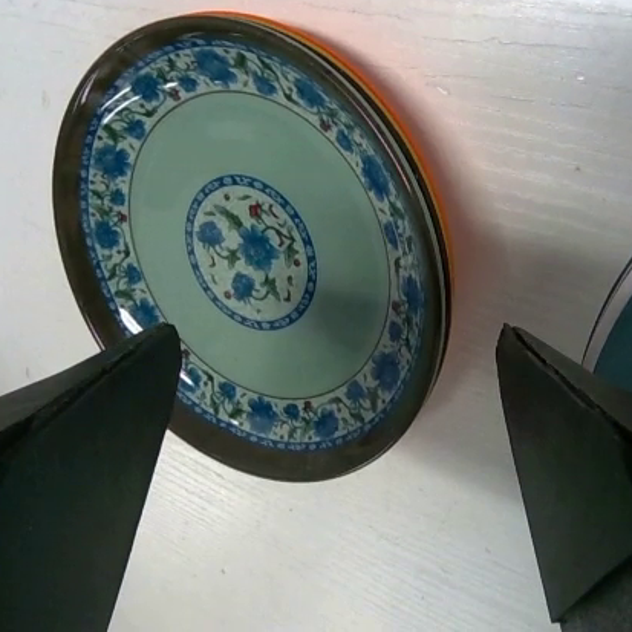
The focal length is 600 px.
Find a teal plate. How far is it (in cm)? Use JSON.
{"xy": [237, 202], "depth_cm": 19.1}
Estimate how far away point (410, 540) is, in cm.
23.1
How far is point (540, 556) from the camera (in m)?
0.12
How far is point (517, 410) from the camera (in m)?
0.13
